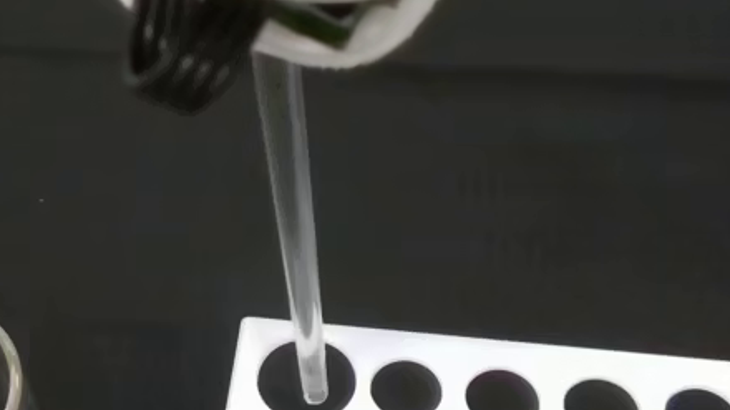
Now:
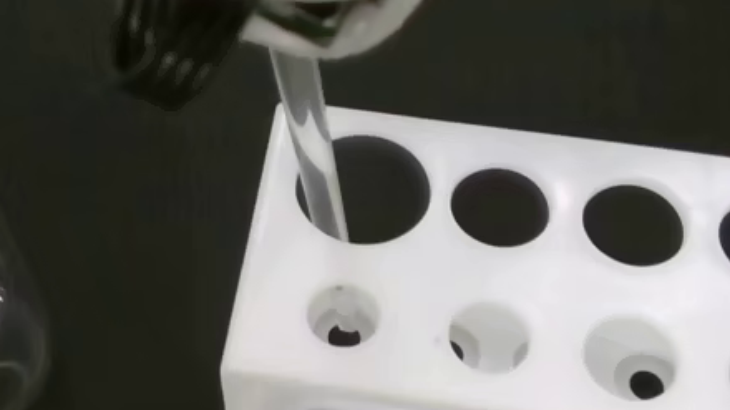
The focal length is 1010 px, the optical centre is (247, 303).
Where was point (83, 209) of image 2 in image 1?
[94, 391]
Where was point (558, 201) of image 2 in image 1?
[446, 383]
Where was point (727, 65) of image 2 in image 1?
[599, 254]
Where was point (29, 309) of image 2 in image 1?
out of view
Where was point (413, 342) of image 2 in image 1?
out of view
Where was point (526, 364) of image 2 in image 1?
out of view
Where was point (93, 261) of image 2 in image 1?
out of view
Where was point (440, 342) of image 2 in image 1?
out of view
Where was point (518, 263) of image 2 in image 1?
out of view
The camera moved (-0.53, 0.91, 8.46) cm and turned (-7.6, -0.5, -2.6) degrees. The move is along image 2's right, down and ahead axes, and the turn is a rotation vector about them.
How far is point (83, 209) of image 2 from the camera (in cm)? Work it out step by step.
Match in image 1: (94, 391)
Lens distortion: small
With the camera's turn undone = (94, 391) rotated by (7.6, 0.5, 2.6) degrees = (103, 250)
Shift in y = 250 - 209 = 41 px
Pixels from centre = 250 - 303 = -53 px
Depth = (focal length · move down - pixels from centre · move ahead) / shift = (1010 · 0.91 - (-53) · 8.46) / 41 = (919.1 - (-448.38)) / 41 = 1367.48 / 41 = 33.4 cm
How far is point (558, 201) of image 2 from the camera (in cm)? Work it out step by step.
Match in image 1: (446, 383)
Lens distortion: small
With the camera's turn undone = (446, 383) rotated by (7.6, 0.5, 2.6) degrees = (454, 258)
Shift in x = 454 - 558 = -104 px
Pixels from centre = 454 - 247 = 207 px
Depth = (focal length · move right - pixels from centre · move ahead) / shift = (1010 · (-0.53) - 207 · 8.46) / (-104) = (-535.3 - 1751.22) / (-104) = -2286.52 / (-104) = 22.0 cm
